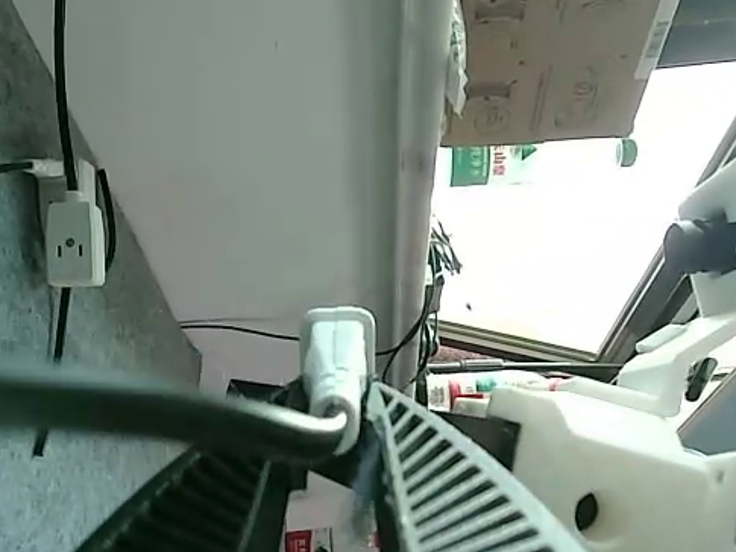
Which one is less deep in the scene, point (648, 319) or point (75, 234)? point (75, 234)
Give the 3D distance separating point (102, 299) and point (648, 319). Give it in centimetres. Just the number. 83.5
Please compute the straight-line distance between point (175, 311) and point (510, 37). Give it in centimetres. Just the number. 45.6
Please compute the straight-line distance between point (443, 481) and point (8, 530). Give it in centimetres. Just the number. 32.3
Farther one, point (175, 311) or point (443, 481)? point (175, 311)
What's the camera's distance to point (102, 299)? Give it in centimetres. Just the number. 52.1
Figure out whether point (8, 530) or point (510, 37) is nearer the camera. point (8, 530)
